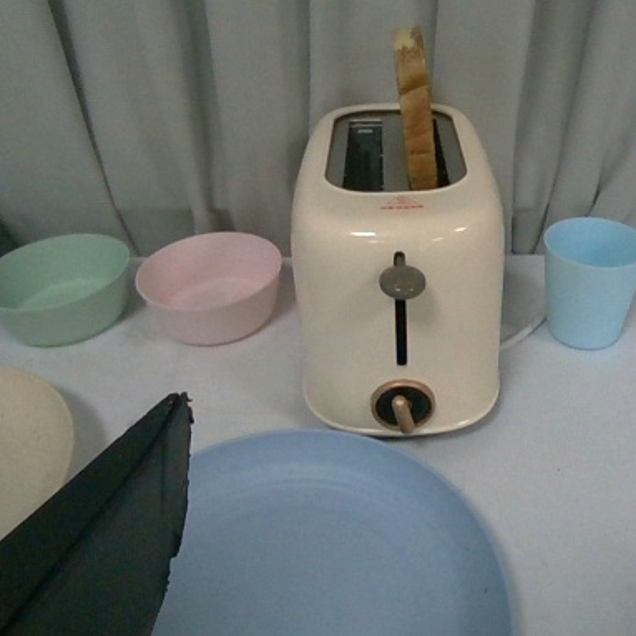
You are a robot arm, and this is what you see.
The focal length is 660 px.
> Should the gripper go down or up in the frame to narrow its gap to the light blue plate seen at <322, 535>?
down
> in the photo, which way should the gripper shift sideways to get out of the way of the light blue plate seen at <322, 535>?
right
